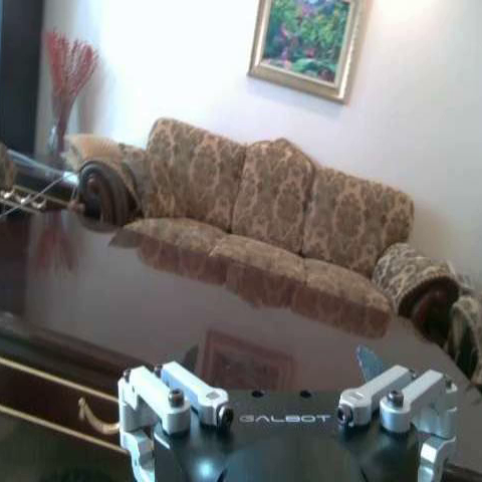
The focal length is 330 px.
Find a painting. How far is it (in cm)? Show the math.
Position in the image: (306, 39)
Endpoints: (255, 36), (356, 51)
Size in pixels = √((356 - 255)² + (51 - 36)²) = 102 px
Physical size ≈ 80.8 cm
Distance = focal length · physical size / size in pixels = 330 · 80.8 / 102 = 261.4 cm
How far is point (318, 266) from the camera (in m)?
2.219
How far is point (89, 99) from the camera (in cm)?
285.7
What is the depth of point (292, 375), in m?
0.829
